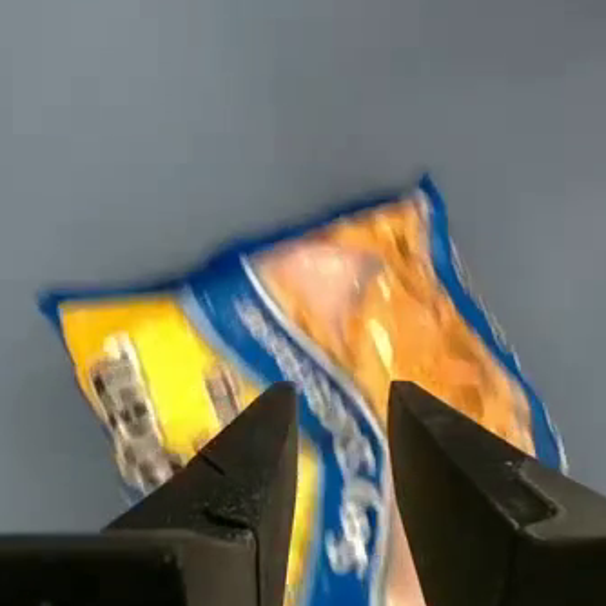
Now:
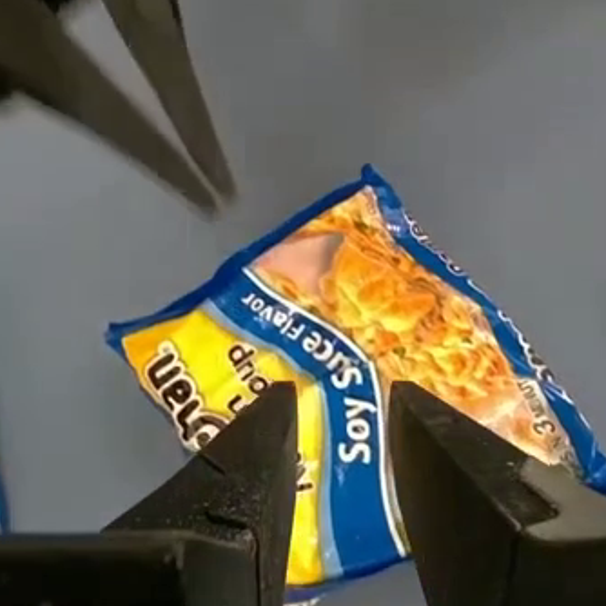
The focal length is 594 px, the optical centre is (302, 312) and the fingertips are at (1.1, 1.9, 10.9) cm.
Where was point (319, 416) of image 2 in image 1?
[312, 496]
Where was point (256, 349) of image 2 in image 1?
[244, 382]
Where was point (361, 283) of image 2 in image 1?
[395, 334]
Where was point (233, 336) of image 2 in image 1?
[214, 354]
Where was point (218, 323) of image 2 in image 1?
[197, 328]
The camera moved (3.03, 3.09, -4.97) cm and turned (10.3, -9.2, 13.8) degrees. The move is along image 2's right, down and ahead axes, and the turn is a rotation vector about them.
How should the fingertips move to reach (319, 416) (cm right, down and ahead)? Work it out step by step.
Match in image 1: (312, 496)
Lens distortion: small
With the camera's turn undone = (312, 496) rotated by (-10.3, 9.2, -13.8) degrees = (475, 606)
Shift in y = 606 − 416 = 190 px
Pixels from centre = 606 − 312 = 294 px
Depth = (focal length × move down − pixels from centre × move ahead) ÷ shift = (594 × 3.09 − 294 × (-4.97)) ÷ 190 = (1835.46 − (-1461.18)) ÷ 190 = 3296.64 ÷ 190 = 17.4 cm
Right of the camera = (x − centre x) × depth ÷ focal length = (319 − 302) × 17.4 ÷ 594 = 0.5 cm
Down from the camera = (y − centre y) × depth ÷ focal length = (416 − 312) × 17.4 ÷ 594 = 3.0 cm
From the fingertips = (right, down, depth) − fingertips = (0.5, 3.0, 17.4) − (1.1, 1.9, 10.9) = (-0.6, 1.1, 6.5) cm
Would the fingertips close on that exact spot? no
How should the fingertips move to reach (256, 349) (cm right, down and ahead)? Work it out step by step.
Match in image 1: (244, 382)
Lens distortion: small
With the camera's turn undone = (244, 382) rotated by (-10.3, 9.2, -13.8) degrees = (371, 494)
Shift in y = 494 − 349 = 145 px
Pixels from centre = 494 − 312 = 182 px
Depth = (focal length × move down − pixels from centre × move ahead) ÷ shift = (594 × 3.09 − 182 × (-4.97)) ÷ 145 = (1835.46 − (-904.54)) ÷ 145 = 2740 ÷ 145 = 18.9 cm
Right of the camera = (x − centre x) × depth ÷ focal length = (256 − 302) × 18.9 ÷ 594 = -1.5 cm
Down from the camera = (y − centre y) × depth ÷ focal length = (349 − 312) × 18.9 ÷ 594 = 1.2 cm
From the fingertips = (right, down, depth) − fingertips = (-1.5, 1.2, 18.9) − (1.1, 1.9, 10.9) = (-2.6, -0.7, 8.0) cm
Would the fingertips close on that exact spot? no
